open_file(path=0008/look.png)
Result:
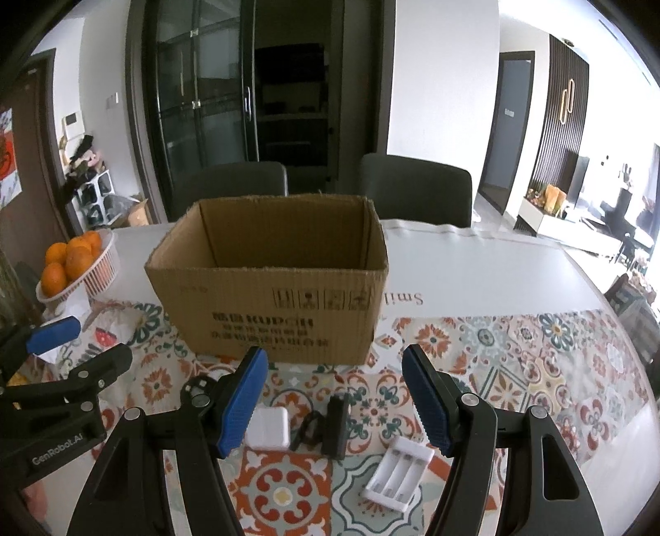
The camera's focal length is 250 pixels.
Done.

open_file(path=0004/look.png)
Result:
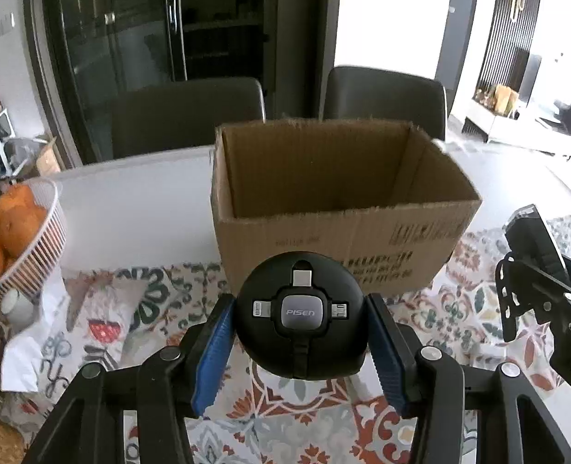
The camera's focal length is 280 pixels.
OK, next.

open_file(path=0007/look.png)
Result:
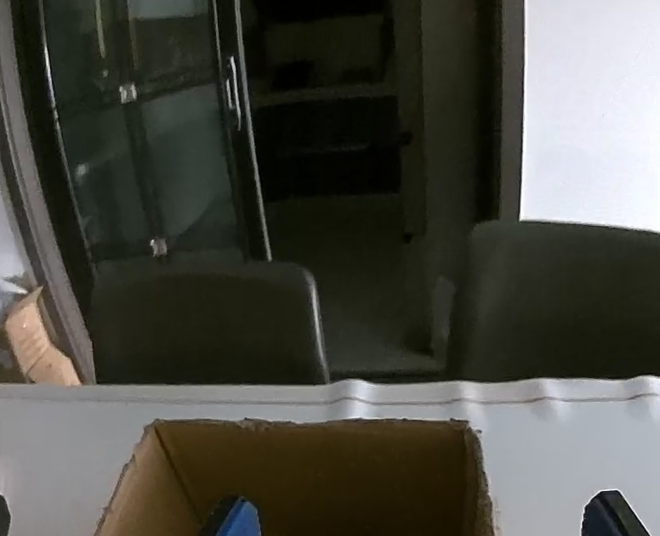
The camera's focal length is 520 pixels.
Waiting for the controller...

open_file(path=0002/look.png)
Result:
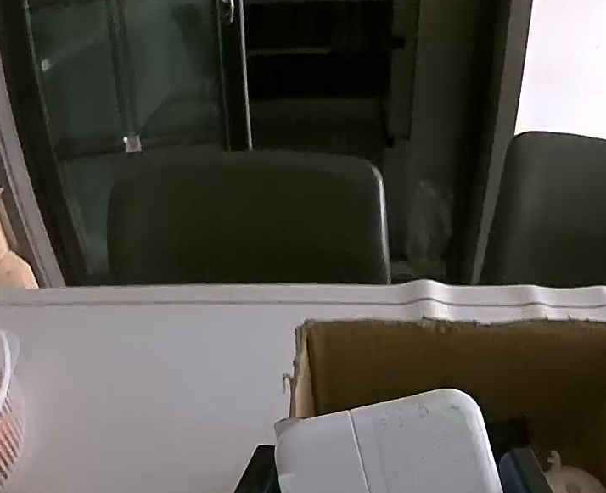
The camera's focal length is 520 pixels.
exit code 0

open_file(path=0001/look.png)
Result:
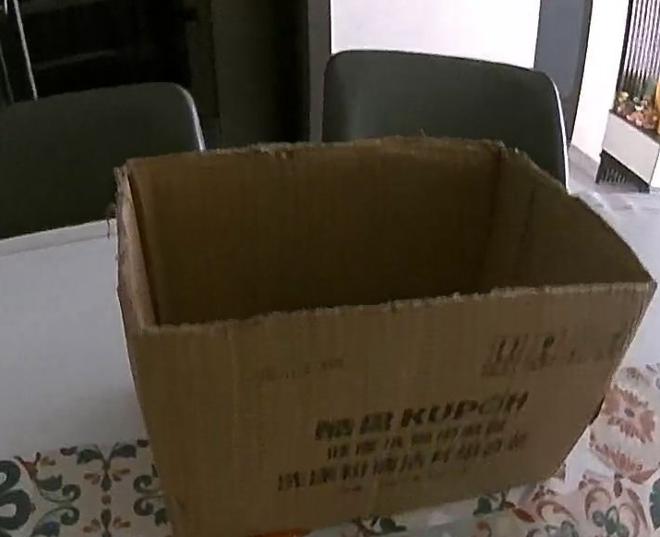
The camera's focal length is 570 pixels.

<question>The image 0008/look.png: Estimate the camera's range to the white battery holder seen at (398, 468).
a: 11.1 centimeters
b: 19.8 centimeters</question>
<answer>b</answer>
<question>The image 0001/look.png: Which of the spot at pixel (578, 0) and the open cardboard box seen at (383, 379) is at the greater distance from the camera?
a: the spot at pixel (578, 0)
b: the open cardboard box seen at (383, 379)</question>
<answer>a</answer>
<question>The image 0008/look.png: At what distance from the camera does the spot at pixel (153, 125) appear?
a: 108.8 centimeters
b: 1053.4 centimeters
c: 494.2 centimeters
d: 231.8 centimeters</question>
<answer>a</answer>
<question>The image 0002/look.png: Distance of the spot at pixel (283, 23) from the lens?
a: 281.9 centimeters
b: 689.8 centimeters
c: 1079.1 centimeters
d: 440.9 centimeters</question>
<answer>a</answer>
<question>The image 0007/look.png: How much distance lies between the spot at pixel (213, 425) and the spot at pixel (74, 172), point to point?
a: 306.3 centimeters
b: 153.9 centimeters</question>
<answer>b</answer>
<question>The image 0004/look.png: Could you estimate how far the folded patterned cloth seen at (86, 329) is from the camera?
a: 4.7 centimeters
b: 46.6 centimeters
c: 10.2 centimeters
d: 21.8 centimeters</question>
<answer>d</answer>
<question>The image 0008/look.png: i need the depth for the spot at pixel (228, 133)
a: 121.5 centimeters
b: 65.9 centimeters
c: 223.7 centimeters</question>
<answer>a</answer>
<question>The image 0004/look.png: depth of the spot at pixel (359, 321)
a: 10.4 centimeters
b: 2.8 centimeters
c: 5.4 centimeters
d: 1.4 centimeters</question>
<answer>a</answer>
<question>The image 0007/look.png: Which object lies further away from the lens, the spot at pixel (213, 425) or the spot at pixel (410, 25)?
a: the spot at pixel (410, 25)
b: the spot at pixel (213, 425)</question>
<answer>a</answer>
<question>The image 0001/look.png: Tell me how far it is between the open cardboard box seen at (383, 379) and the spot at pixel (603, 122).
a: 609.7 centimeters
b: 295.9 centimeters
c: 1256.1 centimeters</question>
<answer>b</answer>
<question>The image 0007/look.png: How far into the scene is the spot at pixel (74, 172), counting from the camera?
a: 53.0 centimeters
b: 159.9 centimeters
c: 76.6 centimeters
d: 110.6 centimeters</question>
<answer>b</answer>
